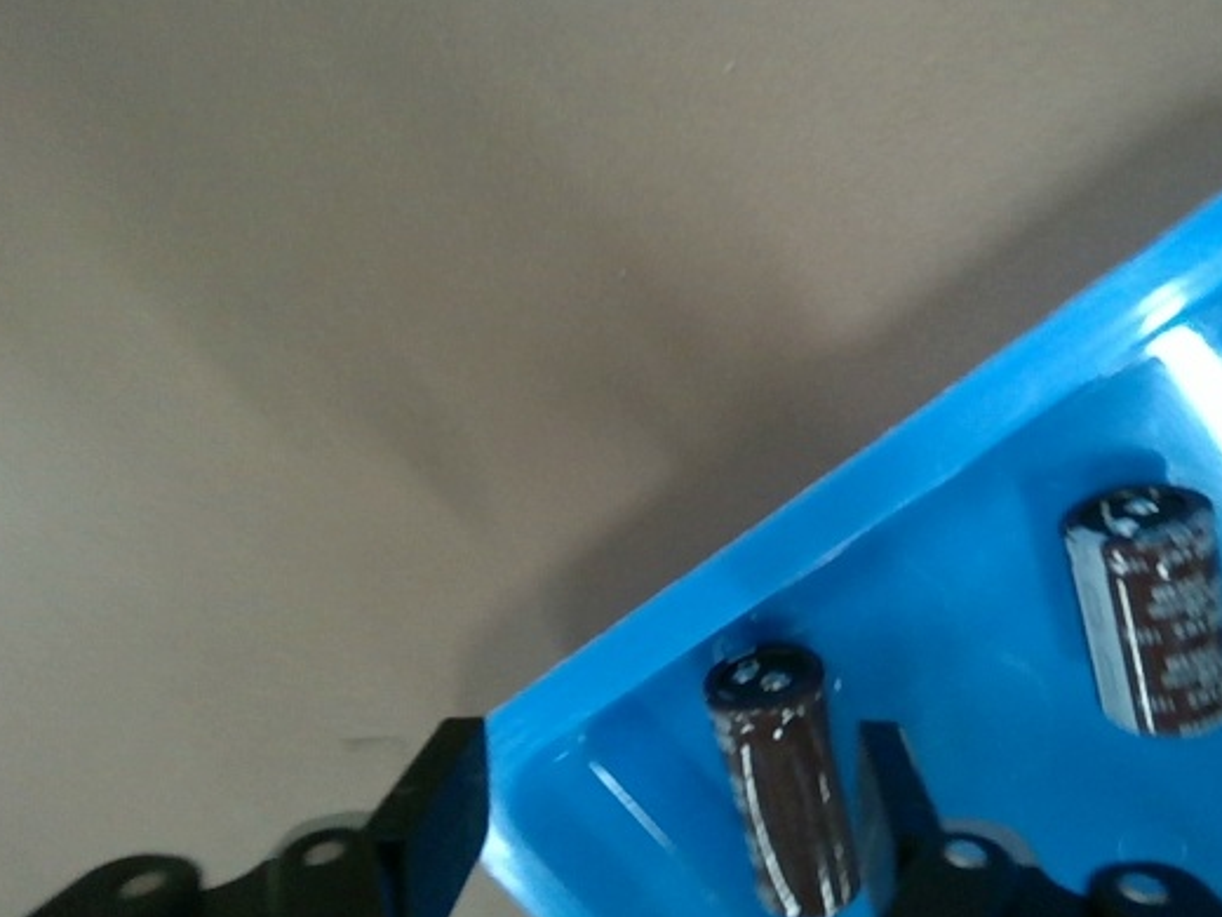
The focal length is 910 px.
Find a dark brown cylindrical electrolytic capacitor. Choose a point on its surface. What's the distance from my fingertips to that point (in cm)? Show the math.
Where the fingertips would meet: pixel (669, 791), depth ≈ 16.4 cm
Dark brown cylindrical electrolytic capacitor: pixel (769, 708), depth ≈ 20.5 cm
Ahead = object depth - fingertip depth = 20.5 - 16.4 = 4.1 cm
Right of the fingertips ≈ 2.0 cm
Down from the fingertips ≈ -0.3 cm
Straight-line distance = √(ahead² + right² + down²) = √(4.1² + 2.0² + (-0.3)²) = 4.6 cm
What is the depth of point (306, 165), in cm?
21.4
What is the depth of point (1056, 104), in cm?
18.4
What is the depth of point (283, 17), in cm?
20.4
